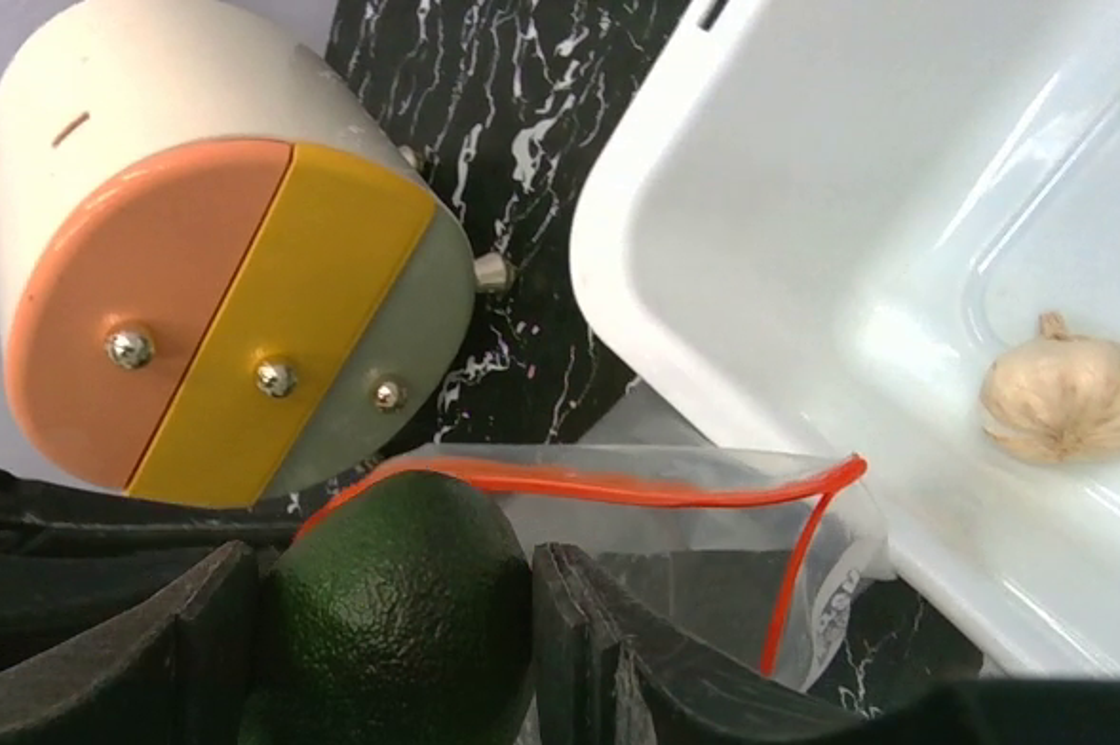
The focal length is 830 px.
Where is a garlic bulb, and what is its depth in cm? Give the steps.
Position in the image: (1071, 398)
Opposite edges: (1040, 462), (1098, 338)
Span in pixels = √((1098 − 1040)² + (462 − 338)²) = 137 px
Actual span ≈ 4.2 cm
Depth = focal length × actual span ÷ span in pixels = 830 × 4.2 ÷ 137 = 25.4 cm
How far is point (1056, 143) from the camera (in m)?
0.292
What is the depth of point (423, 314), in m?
0.447
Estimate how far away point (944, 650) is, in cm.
31.2
